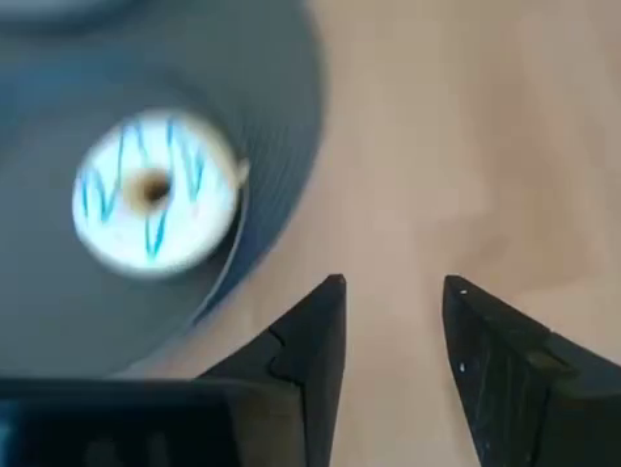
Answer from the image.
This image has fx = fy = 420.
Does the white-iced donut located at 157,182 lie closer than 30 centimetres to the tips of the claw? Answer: yes
